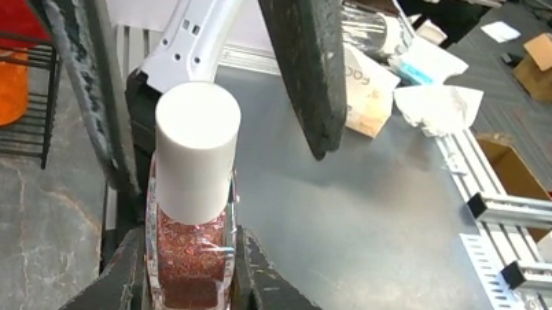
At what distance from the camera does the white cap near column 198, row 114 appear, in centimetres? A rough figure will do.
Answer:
10
